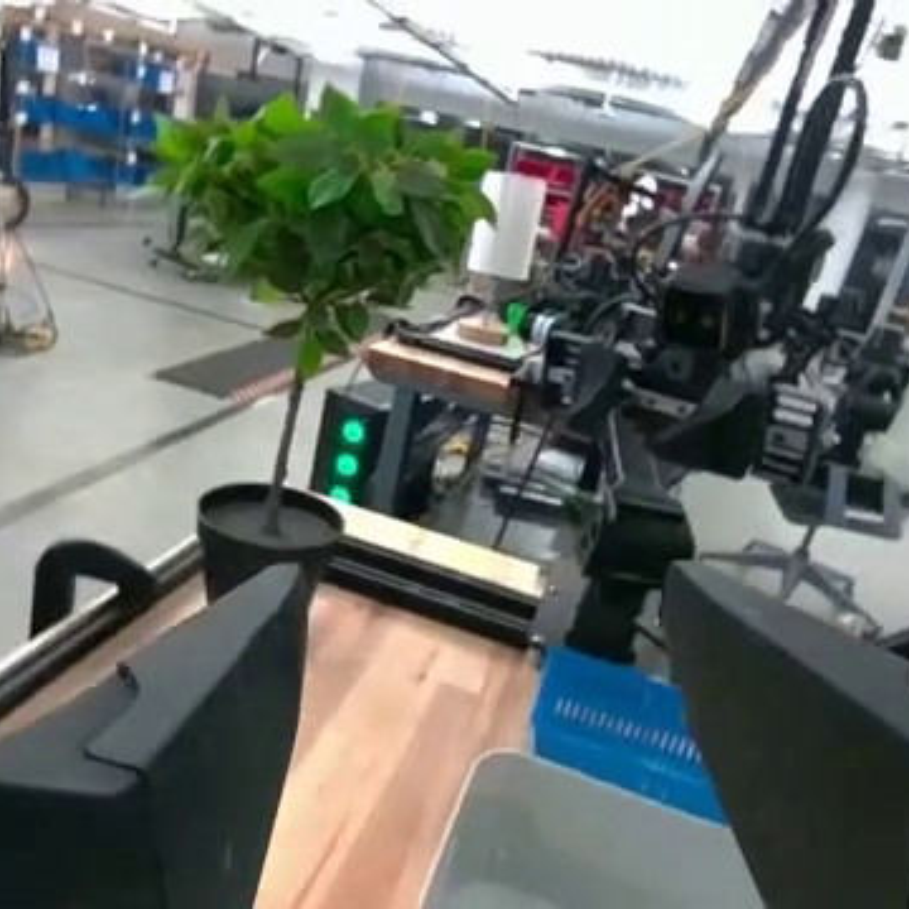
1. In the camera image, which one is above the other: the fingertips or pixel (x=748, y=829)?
the fingertips
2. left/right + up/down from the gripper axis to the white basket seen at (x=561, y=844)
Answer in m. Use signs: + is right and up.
0.059, -0.273
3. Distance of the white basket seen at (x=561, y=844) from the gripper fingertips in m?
0.362
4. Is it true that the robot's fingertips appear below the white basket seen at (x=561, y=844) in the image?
no
